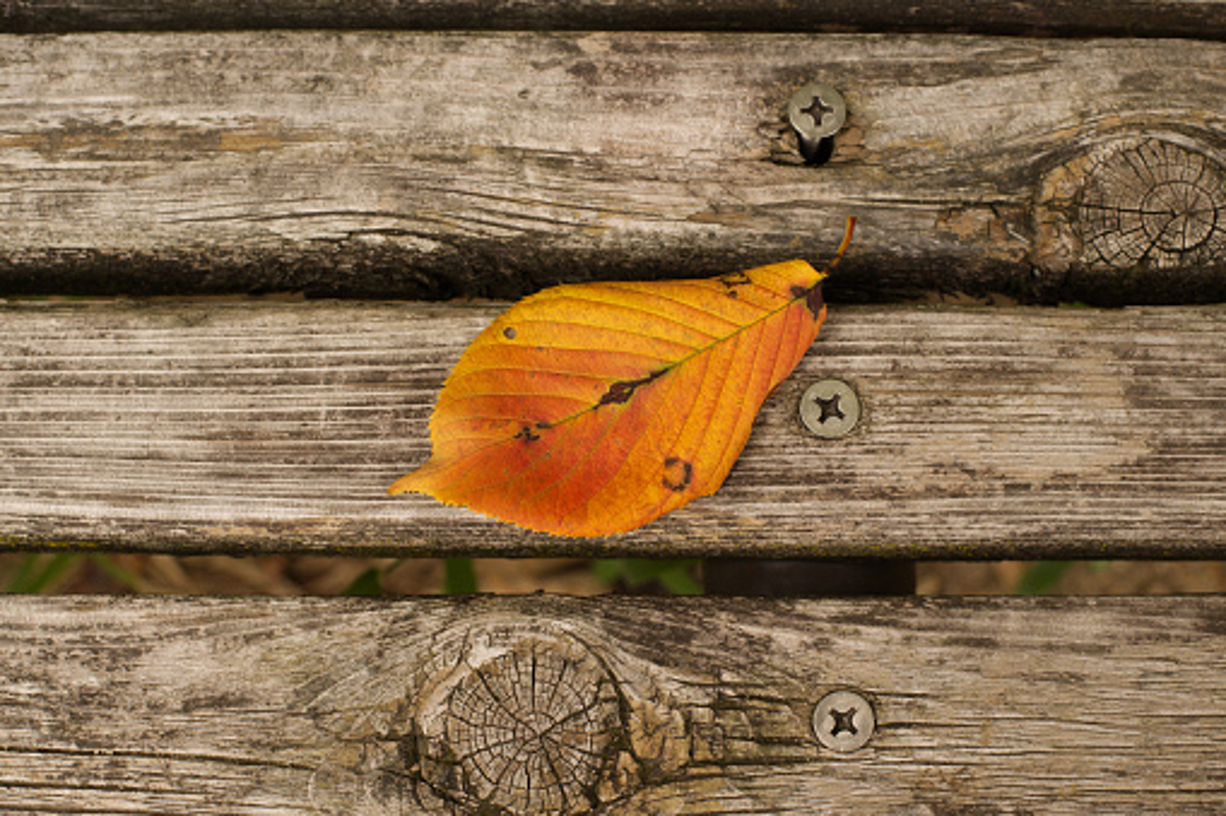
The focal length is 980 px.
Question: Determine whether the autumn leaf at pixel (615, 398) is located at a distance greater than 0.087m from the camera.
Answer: yes

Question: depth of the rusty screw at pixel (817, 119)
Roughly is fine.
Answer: approx. 0.16m

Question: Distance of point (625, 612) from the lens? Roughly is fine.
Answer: approx. 0.16m

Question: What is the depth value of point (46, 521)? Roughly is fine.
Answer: approx. 0.16m

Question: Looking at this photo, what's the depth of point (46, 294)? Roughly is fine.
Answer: approx. 0.17m

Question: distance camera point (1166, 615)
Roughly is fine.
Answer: approx. 0.16m

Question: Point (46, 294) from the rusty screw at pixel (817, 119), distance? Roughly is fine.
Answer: approx. 0.14m

